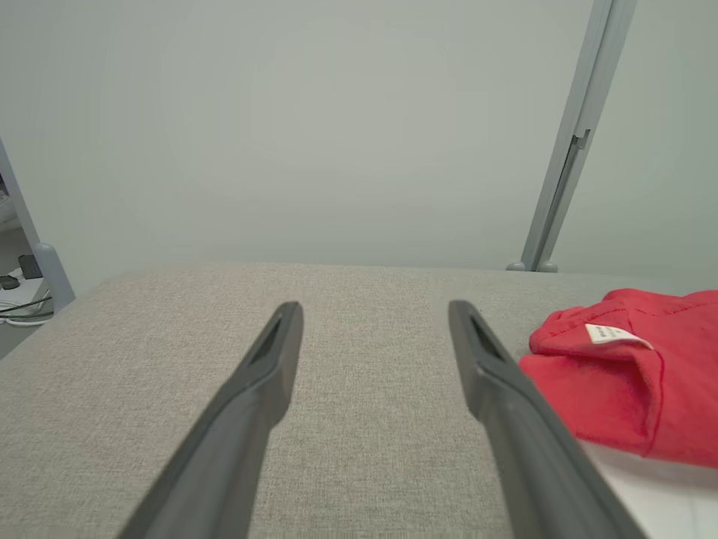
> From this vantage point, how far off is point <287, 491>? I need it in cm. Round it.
19 centimeters
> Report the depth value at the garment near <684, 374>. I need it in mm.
164 millimeters
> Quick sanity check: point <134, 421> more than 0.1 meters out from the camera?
yes
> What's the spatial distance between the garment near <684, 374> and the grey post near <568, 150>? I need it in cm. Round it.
60 centimeters
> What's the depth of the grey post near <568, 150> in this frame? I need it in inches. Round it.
25 inches
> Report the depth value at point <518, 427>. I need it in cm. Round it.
6 centimeters
